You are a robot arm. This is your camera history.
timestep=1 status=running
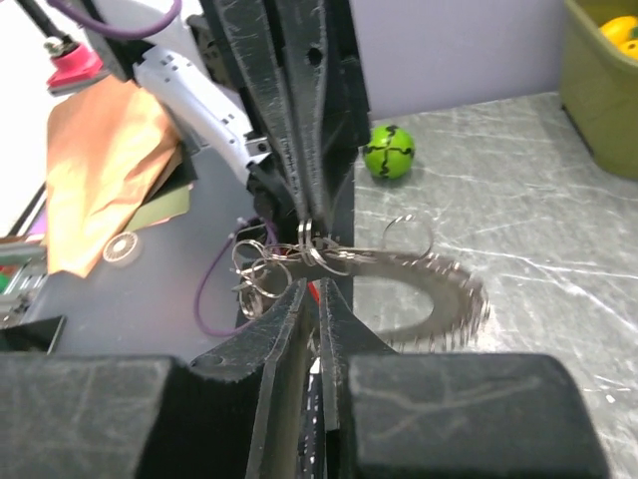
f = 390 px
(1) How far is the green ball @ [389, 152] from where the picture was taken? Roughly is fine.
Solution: 0.57 m
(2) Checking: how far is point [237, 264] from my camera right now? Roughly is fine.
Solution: 0.58 m
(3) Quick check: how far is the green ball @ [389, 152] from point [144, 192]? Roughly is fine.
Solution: 0.47 m
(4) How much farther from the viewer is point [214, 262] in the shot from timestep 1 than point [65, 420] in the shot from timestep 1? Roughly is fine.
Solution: 0.57 m
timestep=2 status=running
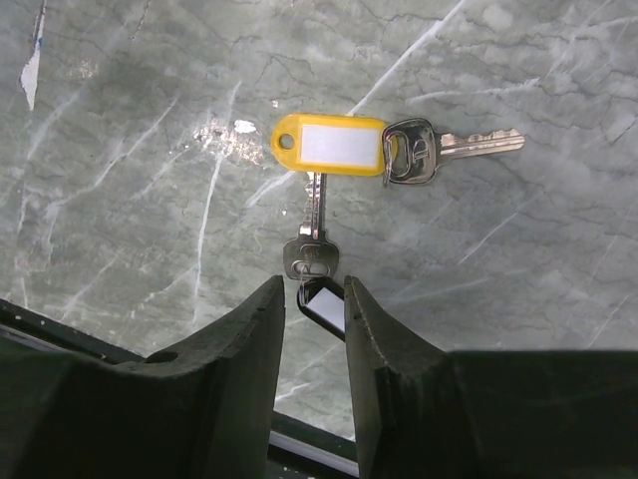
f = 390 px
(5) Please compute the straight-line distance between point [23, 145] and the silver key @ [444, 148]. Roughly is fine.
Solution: 0.18 m
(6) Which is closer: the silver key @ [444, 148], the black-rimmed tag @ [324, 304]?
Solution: The silver key
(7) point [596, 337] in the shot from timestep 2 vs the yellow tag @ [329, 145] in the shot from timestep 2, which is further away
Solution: Point [596, 337] in the shot from timestep 2
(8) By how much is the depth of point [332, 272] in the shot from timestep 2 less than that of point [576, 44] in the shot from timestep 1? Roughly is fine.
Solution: 0.35 m
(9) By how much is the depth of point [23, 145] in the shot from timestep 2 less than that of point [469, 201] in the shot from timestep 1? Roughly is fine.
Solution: 0.40 m
